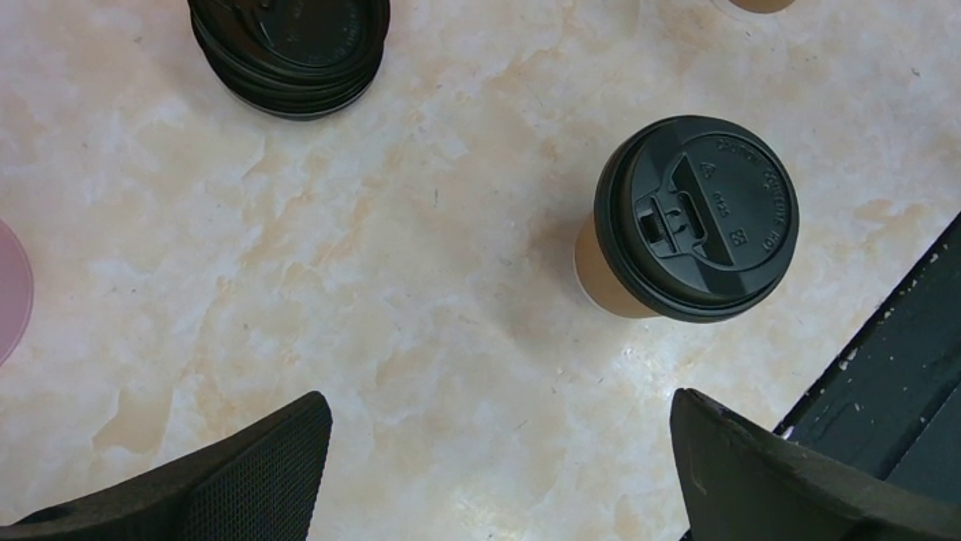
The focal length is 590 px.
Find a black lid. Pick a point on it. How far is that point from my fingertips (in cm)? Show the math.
Where the fingertips would meet: at (499, 405), depth ~ 14.9 cm
Black lid: at (696, 212), depth ~ 23.7 cm
Forward = object depth - fingertip depth = 23.7 - 14.9 = 8.8 cm
Right of the fingertips ~ 7.9 cm
Down from the fingertips ~ -6.6 cm
Total distance = sqrt(forward**2 + right**2 + down**2) = sqrt(8.8**2 + 7.9**2 + (-6.6)**2) = 13.5 cm
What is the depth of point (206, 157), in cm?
30.9
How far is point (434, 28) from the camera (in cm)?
34.0
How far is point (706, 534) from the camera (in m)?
0.12
